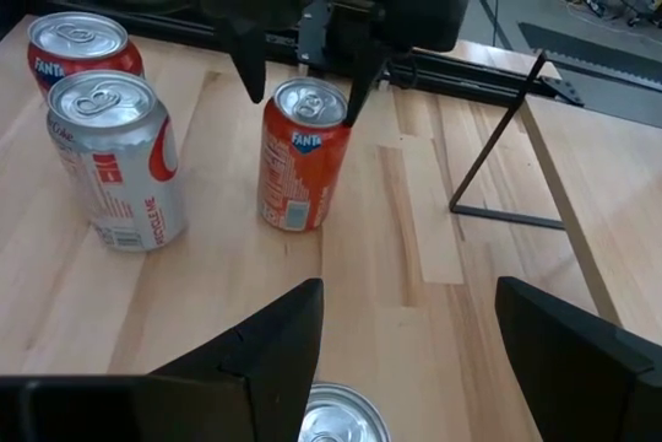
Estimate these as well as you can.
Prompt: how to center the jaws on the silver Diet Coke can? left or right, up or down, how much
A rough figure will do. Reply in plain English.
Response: The offset is 163 mm left and 9 mm up.

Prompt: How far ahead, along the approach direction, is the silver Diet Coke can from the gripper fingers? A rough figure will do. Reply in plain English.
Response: Approximately 133 mm.

